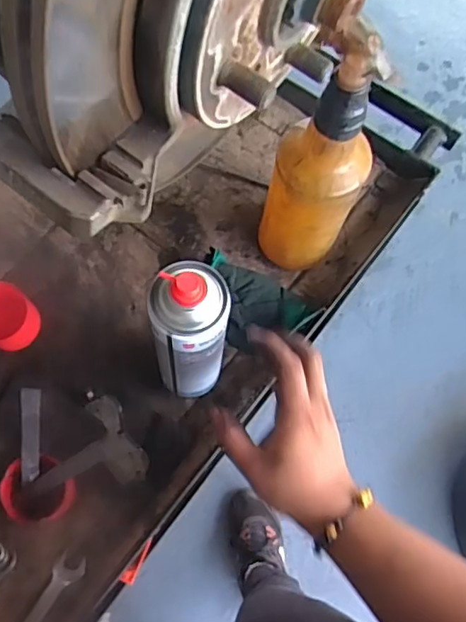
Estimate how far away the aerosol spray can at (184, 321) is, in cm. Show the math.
Endpoints: (188, 260), (188, 399)
Physical size ≈ 12.6 cm
Size in pixels = 399 - 260 = 139 px
Focal length ≈ 570 px
Distance = focal length · physical size / size in pixels = 570 · 12.6 / 139 = 51.7 cm
